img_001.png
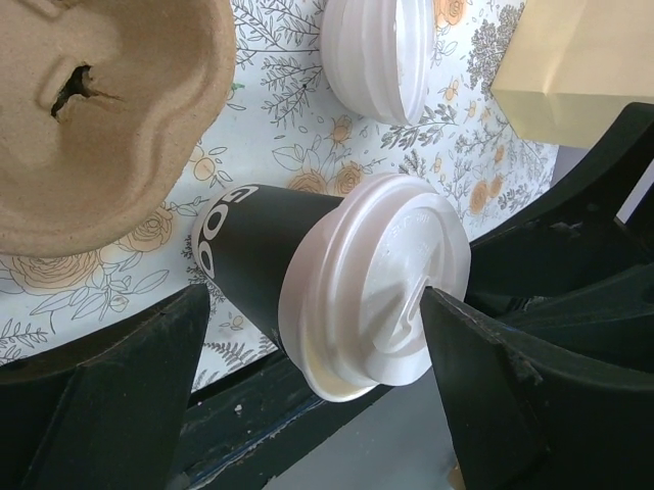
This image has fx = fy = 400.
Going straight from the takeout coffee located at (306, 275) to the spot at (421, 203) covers 2.1 in.
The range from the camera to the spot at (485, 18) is 13.9 in.
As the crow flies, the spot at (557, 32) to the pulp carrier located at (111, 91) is 15.9 in.
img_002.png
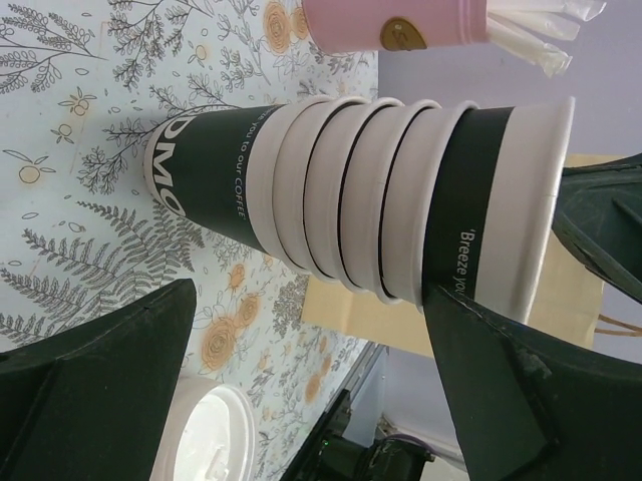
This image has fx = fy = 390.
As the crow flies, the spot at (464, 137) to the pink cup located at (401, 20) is 9.8 in.
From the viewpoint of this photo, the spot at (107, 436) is 3.4 in away.
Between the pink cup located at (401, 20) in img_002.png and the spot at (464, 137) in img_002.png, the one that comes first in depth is the spot at (464, 137) in img_002.png.
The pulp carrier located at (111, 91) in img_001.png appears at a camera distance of 5.1 in.
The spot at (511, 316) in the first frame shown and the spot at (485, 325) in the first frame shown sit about 2.6 in from each other.
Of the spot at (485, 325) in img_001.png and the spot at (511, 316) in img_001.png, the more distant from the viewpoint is the spot at (511, 316) in img_001.png.
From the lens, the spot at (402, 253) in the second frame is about 5.3 in away.
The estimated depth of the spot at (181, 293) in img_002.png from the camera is 5.3 in.
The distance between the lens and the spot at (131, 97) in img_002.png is 8.6 in.
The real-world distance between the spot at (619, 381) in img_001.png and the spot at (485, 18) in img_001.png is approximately 15.0 in.
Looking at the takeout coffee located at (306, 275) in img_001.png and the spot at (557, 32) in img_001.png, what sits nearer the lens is the takeout coffee located at (306, 275) in img_001.png.
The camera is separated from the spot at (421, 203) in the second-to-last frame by 6.0 in.
